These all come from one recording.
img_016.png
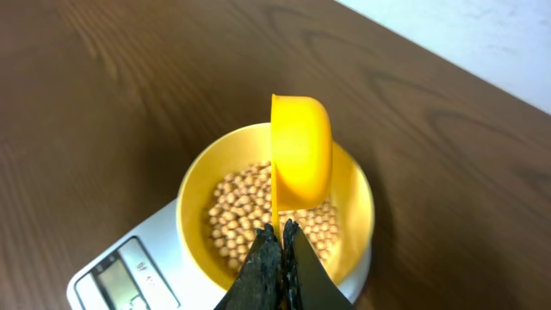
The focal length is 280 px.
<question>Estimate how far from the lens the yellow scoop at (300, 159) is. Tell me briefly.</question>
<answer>That's 11.7 cm.</answer>
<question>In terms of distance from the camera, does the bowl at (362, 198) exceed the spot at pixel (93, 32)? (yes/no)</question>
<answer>No.</answer>
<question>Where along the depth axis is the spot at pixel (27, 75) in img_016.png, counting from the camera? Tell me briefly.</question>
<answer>About 34.5 cm from the camera.</answer>
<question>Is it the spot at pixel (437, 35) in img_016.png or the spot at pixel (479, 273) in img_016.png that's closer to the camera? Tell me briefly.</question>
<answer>Looks like the spot at pixel (479, 273) in img_016.png.</answer>
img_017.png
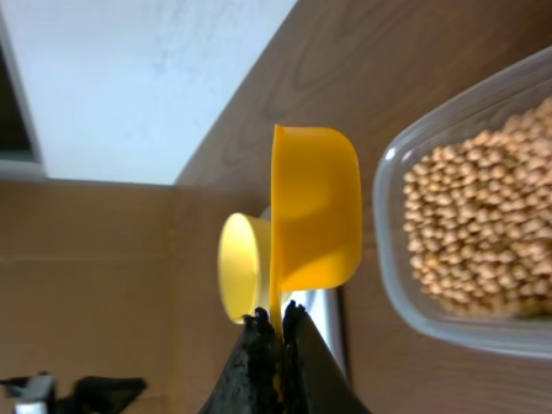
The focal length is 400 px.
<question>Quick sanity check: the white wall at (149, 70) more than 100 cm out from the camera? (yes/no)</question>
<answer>No.</answer>
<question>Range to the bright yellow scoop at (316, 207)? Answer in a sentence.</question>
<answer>The camera is 10.9 cm from the bright yellow scoop at (316, 207).</answer>
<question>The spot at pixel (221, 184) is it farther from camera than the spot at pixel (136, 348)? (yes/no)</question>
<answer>No.</answer>
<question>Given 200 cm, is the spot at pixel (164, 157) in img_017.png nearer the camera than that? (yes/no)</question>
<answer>Yes.</answer>
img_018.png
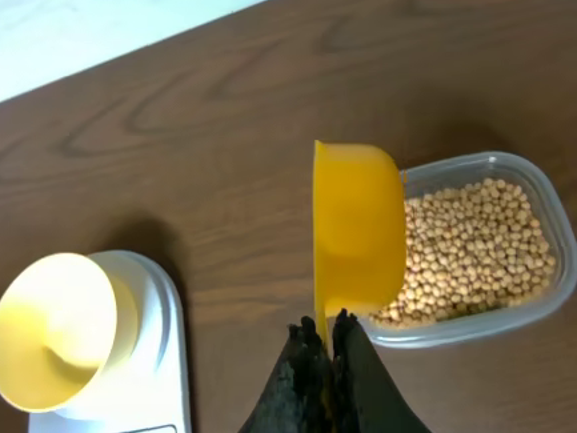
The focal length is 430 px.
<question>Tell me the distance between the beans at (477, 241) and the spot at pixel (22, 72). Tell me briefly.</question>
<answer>approx 55.6 cm</answer>
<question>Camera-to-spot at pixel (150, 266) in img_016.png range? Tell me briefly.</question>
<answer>20.7 cm or so.</answer>
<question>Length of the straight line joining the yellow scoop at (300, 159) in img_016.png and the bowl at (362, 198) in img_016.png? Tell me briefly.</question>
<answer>Approximately 7.9 cm.</answer>
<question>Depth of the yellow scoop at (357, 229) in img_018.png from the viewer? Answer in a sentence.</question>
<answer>The yellow scoop at (357, 229) in img_018.png sits about 10.5 cm away.</answer>
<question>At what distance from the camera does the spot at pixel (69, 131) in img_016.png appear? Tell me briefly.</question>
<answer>It's about 30.0 cm away.</answer>
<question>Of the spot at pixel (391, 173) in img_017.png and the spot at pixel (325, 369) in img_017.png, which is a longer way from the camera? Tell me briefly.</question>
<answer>The spot at pixel (391, 173) in img_017.png, by depth.</answer>
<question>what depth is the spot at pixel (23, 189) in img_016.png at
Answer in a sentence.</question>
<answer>The spot at pixel (23, 189) in img_016.png sits about 26.3 cm away.</answer>
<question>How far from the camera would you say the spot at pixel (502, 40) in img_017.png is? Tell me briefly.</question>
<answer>Looks like 25.7 cm.</answer>
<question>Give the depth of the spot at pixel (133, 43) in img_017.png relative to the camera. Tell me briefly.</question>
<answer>Close to 57.5 cm.</answer>
